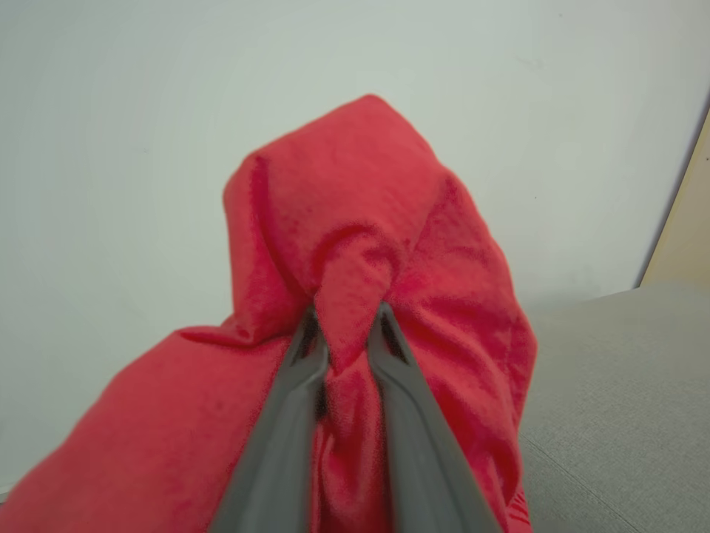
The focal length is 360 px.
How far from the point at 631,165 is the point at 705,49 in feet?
1.57

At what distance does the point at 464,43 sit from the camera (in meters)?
0.72

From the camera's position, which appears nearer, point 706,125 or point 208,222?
point 208,222

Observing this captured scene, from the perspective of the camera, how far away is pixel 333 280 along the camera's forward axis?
0.311ft

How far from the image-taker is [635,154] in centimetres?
120.6

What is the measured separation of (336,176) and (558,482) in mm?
489

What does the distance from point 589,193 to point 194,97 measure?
3.749 ft

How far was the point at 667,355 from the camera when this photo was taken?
598mm

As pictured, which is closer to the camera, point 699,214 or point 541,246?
point 541,246

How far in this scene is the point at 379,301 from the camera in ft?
0.32

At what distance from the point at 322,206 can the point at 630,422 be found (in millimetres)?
558

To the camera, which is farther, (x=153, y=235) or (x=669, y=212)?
(x=669, y=212)

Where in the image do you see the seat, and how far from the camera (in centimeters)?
[664,400], 49.3 centimeters

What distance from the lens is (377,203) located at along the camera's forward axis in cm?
9.8

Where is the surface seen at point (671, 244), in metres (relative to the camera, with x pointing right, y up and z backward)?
(1.166, 0.080, -1.344)

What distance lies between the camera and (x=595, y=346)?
0.62 m

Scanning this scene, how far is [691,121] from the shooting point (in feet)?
4.42

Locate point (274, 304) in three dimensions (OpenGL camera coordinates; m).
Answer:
(-0.023, -0.011, -0.101)
